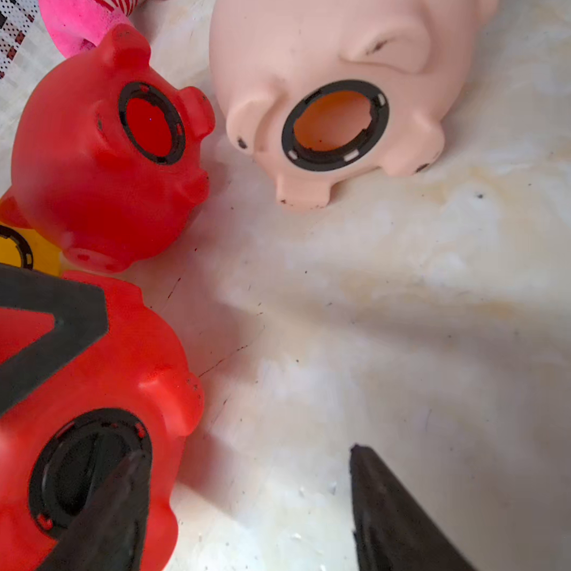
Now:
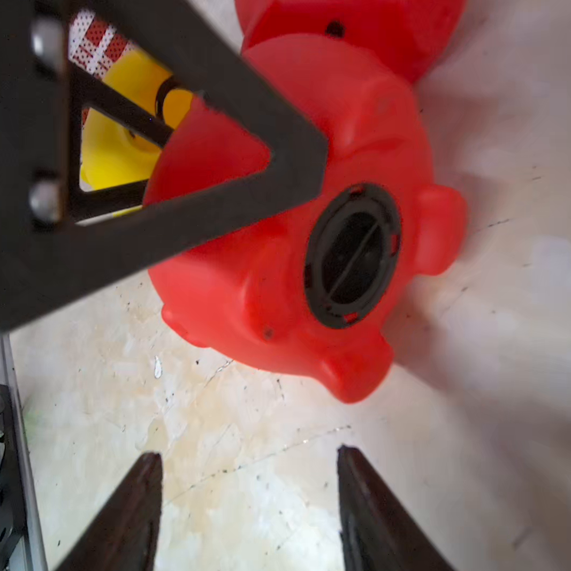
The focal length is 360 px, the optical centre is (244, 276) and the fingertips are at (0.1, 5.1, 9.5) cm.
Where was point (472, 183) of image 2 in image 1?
[228, 312]
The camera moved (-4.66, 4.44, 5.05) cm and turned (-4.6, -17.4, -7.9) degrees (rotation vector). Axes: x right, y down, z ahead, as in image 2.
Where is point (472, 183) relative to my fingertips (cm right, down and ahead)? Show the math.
Same point in image 1: (228, 312)
Lens distortion: small
Without the rotation = (228, 312) rotated by (4.6, 17.4, 7.9) degrees = (336, 289)
Shift in x = 336 - 472 = -136 px
Pixels from centre = 336 - 244 = 92 px
Depth = (focal length × move right - pixels from centre × move ahead) / shift = (360 × (-4.66) - 92 × 5.05) / (-136) = (-1677.6 - 464.6) / (-136) = -2142.2 / (-136) = 15.8 cm
Right of the camera ≈ 10.1 cm
Down from the camera ≈ -3.8 cm
Offset = (right, down, depth) - fingertips = (10.1, -3.8, 15.8) - (0.1, 5.1, 9.5) = (10.0, -8.9, 6.3) cm
Between the fingers? no
